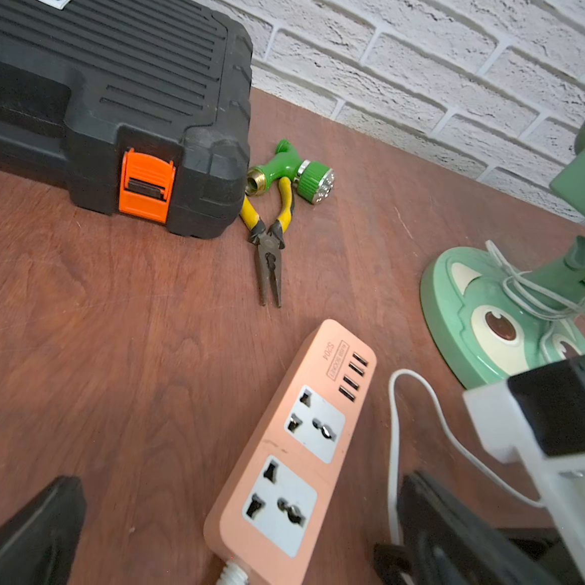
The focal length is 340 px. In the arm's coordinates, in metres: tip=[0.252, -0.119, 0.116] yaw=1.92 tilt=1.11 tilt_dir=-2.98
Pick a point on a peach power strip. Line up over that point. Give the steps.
Peach power strip: pixel (263, 525)
Where the gripper would land: (169, 507)
Error right in the image ≈ 0.042 m
Error up in the image ≈ -0.008 m
Image right, in the arm's axes = (cos(yaw), sin(yaw)) = (cos(1.92), sin(1.92)) = (-0.342, 0.940)
Image up, in the arm's axes = (-sin(yaw), cos(yaw)) = (-0.940, -0.342)
Move = error right · image right + error up · image up = 0.042 · (-0.342, 0.940) + (-0.008) · (-0.940, -0.342) = (-0.007, 0.042) m
Target = tip + move = (0.252, -0.119) + (-0.007, 0.042) = (0.245, -0.077) m
Distance to move = √((-0.007)² + 0.042²) = 0.043 m
Lined up before the move (within 0.02 m)? 0.043 ≥ 0.02, so no
